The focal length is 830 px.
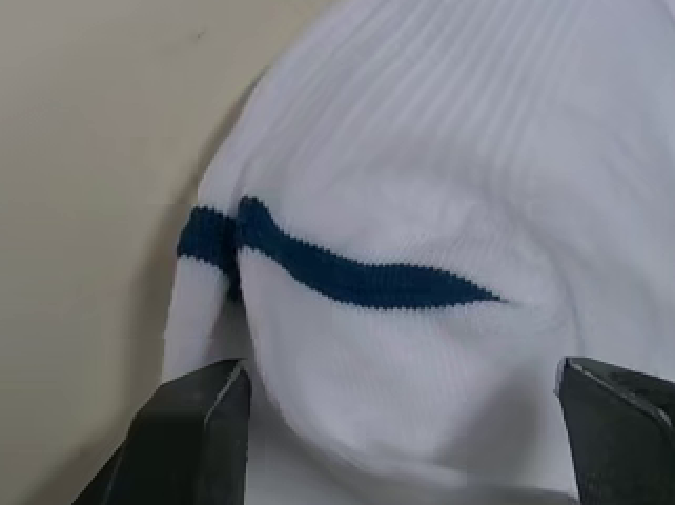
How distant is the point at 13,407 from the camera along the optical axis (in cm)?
9.4

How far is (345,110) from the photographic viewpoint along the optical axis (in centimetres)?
12.8

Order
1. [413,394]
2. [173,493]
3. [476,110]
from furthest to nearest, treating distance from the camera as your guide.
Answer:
[476,110], [413,394], [173,493]

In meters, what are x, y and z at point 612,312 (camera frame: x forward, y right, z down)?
(0.133, 0.044, 0.010)

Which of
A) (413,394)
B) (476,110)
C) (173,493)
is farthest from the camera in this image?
(476,110)

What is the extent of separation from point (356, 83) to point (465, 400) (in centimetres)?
5.7

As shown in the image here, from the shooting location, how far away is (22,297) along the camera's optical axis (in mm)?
101

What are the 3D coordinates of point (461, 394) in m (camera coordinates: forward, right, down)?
(0.103, 0.015, 0.018)

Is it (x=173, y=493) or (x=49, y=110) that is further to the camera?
(x=49, y=110)

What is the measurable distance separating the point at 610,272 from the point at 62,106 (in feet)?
0.296

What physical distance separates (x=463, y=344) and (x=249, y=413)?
0.029 meters

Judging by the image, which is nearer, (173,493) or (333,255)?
(173,493)

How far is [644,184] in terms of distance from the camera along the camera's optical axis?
0.165m

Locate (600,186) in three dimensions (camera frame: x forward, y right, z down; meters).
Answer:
(0.156, 0.049, -0.012)

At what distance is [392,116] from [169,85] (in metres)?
0.035

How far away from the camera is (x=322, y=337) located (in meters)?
0.100

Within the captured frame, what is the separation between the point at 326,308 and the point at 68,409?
33 mm

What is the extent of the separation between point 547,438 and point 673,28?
0.134m

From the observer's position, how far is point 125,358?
0.335ft

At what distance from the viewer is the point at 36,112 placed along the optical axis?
117 millimetres

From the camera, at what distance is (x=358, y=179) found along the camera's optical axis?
0.116 metres

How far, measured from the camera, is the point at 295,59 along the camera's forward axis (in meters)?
0.141

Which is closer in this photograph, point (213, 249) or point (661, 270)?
point (213, 249)
